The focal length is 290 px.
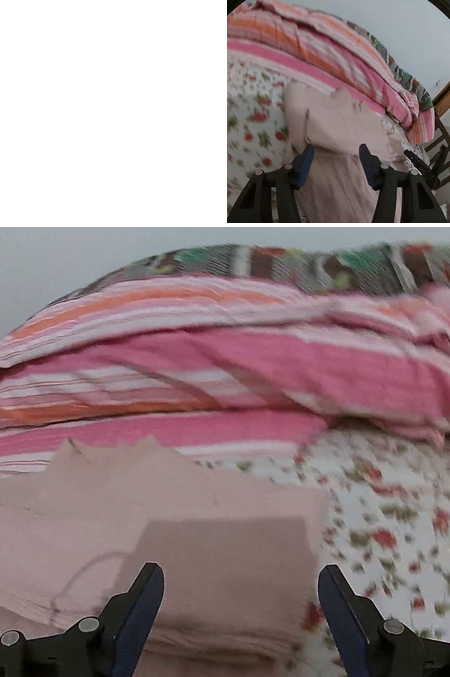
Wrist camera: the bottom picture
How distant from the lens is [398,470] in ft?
0.87

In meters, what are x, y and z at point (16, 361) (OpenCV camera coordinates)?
(-0.331, -0.158, 0.358)

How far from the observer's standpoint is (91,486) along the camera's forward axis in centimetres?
26.7

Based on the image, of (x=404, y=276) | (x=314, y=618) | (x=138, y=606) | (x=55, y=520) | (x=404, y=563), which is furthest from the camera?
(x=404, y=276)

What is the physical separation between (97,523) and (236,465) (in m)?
0.14

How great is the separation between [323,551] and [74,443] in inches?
12.32

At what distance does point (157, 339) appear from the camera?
1.063 feet

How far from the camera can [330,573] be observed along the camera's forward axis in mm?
96

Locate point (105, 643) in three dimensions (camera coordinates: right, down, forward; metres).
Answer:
(-0.035, 0.052, 0.062)

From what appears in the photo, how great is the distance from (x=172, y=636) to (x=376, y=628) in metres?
0.10

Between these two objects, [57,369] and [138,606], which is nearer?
[138,606]

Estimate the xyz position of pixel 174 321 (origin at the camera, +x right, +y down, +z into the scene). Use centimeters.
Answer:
(-6.1, -15.9, 31.8)

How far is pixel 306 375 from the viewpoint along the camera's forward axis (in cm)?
30.3

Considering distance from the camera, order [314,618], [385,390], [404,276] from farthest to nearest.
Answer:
[404,276] → [385,390] → [314,618]

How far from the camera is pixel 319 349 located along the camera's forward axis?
0.983 feet

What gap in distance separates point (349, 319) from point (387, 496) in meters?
0.21

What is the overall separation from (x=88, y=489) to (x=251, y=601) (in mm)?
202

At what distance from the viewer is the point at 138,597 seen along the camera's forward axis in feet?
0.28

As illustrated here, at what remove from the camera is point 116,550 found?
17.7 cm

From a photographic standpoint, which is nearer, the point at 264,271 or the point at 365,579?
the point at 365,579

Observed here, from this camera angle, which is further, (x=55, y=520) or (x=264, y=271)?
(x=264, y=271)

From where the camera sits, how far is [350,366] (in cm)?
29.4

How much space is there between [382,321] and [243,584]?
0.33 metres
